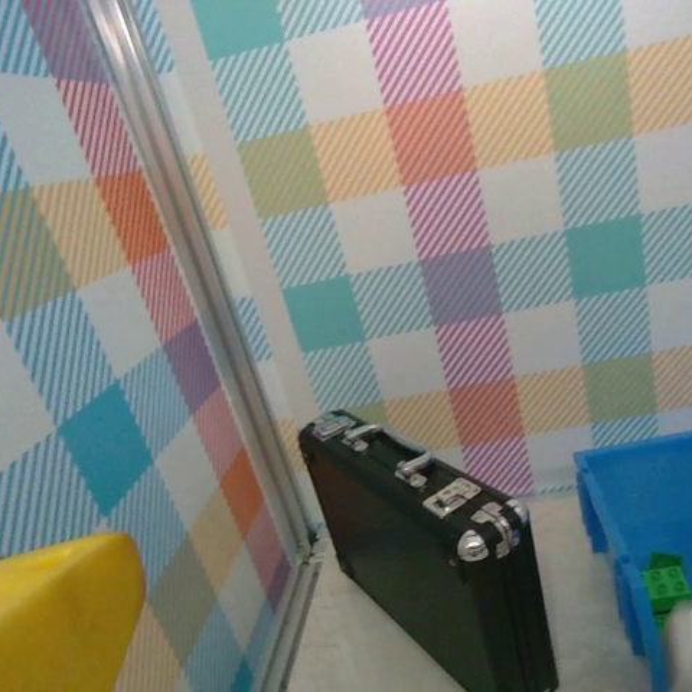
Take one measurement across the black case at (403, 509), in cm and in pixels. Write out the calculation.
Actual size ≈ 31.3 cm
Edge pixels: (314, 421), (554, 658)
Apparent size = sqrt((554 - 314)^2 + (658 - 421)^2) = 337 px
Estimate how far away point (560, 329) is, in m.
0.707
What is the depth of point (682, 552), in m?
0.609
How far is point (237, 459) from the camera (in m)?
0.704
